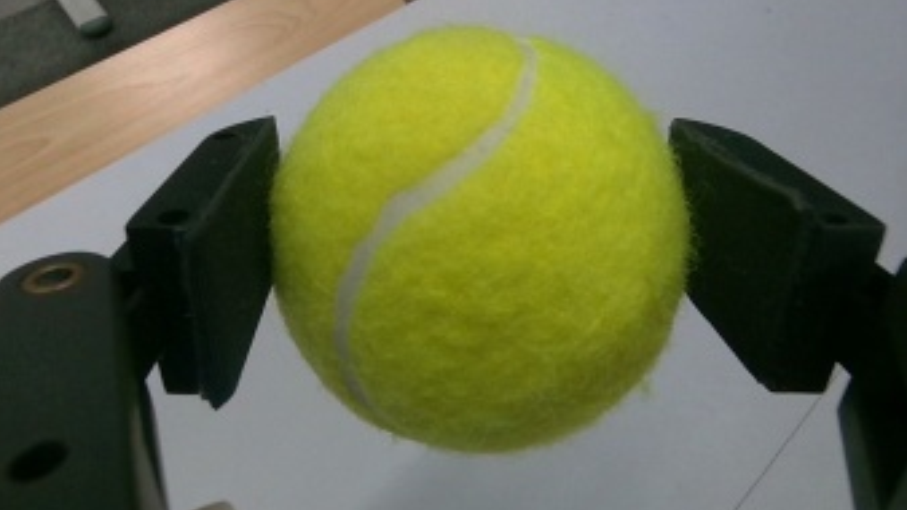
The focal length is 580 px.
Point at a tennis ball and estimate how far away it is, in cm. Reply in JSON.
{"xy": [478, 213], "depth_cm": 7.6}
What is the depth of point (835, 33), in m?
0.364
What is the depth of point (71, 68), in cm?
123.8
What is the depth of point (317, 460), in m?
0.218
